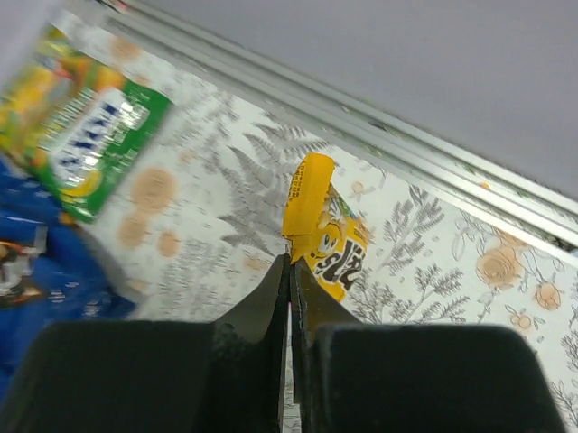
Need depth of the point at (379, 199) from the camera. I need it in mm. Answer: 293
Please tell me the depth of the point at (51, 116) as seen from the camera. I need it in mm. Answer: 327
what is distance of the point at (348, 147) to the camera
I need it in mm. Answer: 307
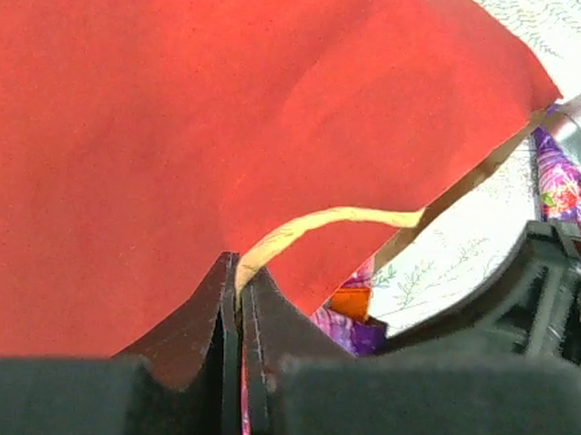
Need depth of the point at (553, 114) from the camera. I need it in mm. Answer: 201
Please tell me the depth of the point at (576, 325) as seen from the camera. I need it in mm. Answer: 207
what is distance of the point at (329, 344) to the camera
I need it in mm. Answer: 85
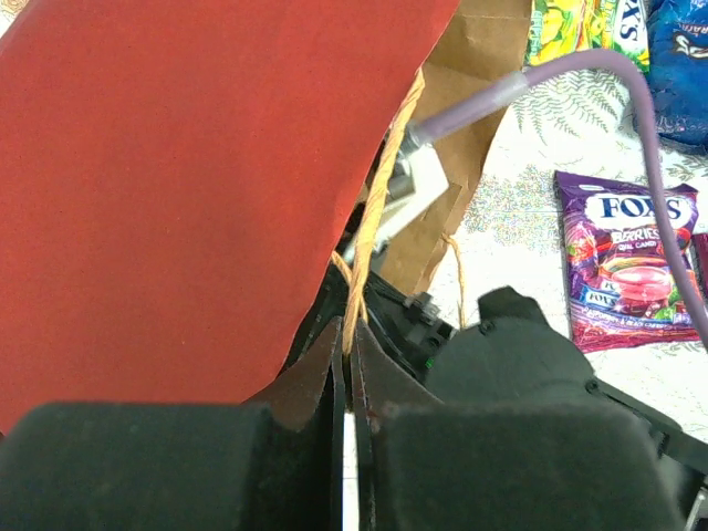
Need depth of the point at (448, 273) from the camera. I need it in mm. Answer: 388
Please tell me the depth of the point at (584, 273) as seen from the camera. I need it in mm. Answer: 396
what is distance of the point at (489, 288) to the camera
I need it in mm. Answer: 393
